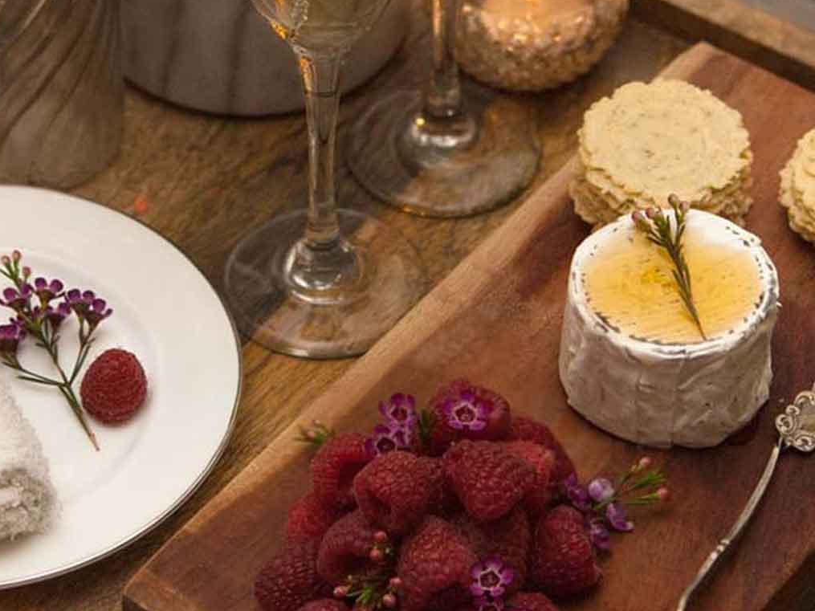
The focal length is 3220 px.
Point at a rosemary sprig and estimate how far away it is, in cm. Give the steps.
Position in the image: (671, 246)
Endpoints: (658, 207), (702, 338)
Size in the image = sqrt((702 - 658)**2 + (338 - 207)**2) = 138 px
Physical size ~ 4.2 cm
Distance = focal length * physical size / size in the image = 3220 * 4.2 / 138 = 98.0 cm
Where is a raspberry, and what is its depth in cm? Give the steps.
Position in the image: (486, 478)
Endpoints: (444, 455), (523, 496)
Size in the image = sqrt((523 - 444)**2 + (496 - 455)**2) = 89 px
Physical size ~ 2.6 cm
Distance = focal length * physical size / size in the image = 3220 * 2.6 / 89 = 94.1 cm
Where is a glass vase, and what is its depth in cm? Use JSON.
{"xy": [26, 10], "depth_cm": 109.0}
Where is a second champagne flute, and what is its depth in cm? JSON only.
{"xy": [322, 6], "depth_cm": 97.6}
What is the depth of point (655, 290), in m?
0.984
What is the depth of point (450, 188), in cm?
113.9
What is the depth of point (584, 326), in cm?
98.5
